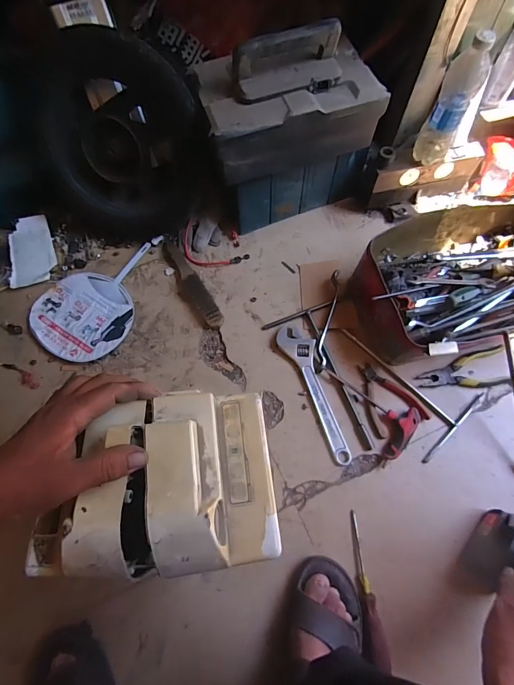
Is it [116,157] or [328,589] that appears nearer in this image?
[328,589]

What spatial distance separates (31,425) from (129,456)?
0.295 feet

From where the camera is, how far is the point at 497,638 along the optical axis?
1.408 feet

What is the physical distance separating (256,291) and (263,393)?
233mm

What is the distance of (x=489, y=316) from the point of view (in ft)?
2.146

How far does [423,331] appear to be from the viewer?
0.635 metres

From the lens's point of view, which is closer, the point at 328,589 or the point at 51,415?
the point at 51,415

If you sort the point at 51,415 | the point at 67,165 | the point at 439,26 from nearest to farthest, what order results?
the point at 51,415
the point at 439,26
the point at 67,165

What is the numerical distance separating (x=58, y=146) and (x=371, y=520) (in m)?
0.938

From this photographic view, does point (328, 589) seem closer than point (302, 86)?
Yes

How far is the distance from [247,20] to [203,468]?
3.167 feet

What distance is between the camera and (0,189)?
0.864 metres

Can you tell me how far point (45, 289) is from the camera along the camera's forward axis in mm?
820

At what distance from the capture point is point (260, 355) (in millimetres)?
747

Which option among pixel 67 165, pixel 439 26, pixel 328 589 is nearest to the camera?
pixel 328 589

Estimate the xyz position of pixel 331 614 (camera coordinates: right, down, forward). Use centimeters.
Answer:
(11.1, 40.5, 53.4)

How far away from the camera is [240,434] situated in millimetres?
364

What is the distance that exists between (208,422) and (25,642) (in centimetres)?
58.4

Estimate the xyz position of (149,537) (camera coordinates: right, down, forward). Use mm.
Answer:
(-86, 156, 289)

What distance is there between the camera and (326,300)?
770 millimetres

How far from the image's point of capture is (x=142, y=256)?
2.783ft

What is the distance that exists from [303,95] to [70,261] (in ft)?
2.014

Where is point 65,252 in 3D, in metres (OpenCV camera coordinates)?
(-0.458, -0.214, 0.858)
